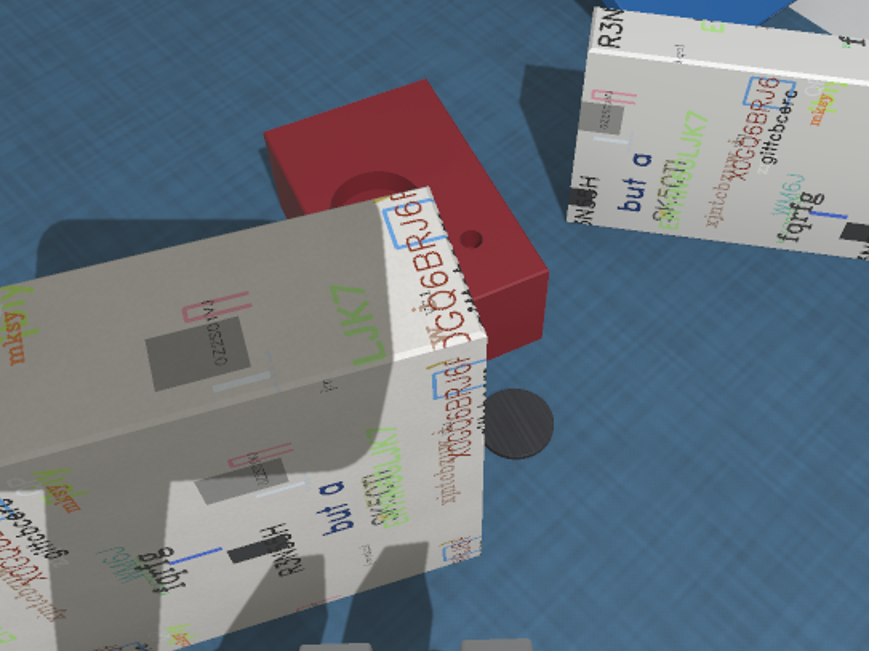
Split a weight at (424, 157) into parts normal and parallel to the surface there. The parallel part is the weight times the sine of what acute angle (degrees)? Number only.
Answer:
0
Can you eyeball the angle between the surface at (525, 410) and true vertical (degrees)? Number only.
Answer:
90
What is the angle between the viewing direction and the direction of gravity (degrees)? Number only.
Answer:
33
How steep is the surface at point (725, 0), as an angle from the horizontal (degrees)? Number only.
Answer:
26
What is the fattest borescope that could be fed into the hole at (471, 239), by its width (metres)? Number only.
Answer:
0.006
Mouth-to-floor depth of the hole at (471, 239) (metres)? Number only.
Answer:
0.006
